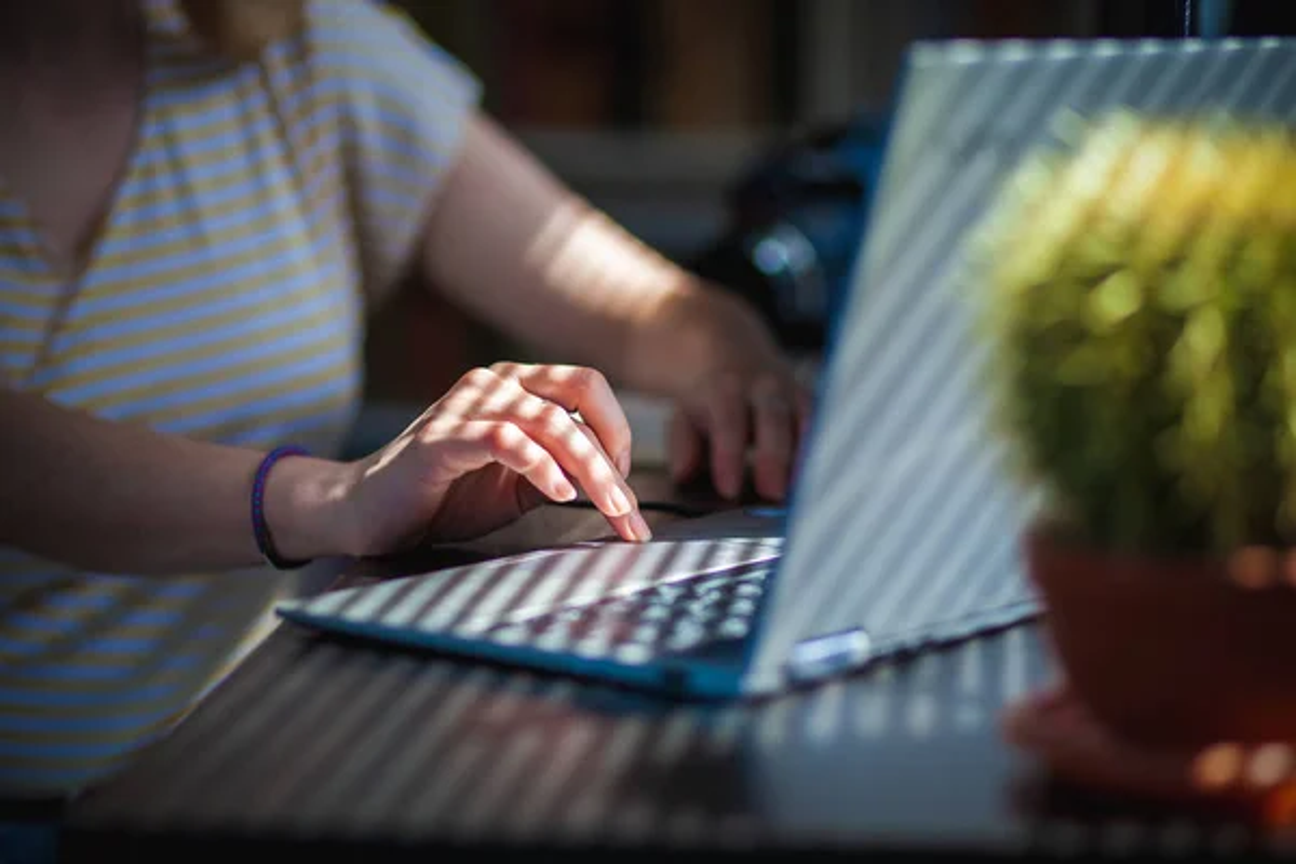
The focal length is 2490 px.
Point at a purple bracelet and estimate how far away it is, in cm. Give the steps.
Position in the image: (262, 508)
Endpoints: (271, 564), (275, 448)
Span in the image = √((275 - 271)² + (564 - 448)²) = 116 px
Physical span ≈ 6.3 cm
Depth = focal length × physical span / span in the image = 2490 × 6.3 / 116 = 135.2 cm
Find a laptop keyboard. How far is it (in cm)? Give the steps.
Position in the image: (649, 618)
Endpoints: (487, 633), (759, 601)
Span in the image = √((759 - 487)² + (633 - 601)²) = 274 px
Physical span ≈ 12.0 cm
Depth = focal length × physical span / span in the image = 2490 × 12.0 / 274 = 109.1 cm
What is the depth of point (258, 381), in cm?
170.1
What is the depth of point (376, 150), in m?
1.81
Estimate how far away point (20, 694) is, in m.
1.59
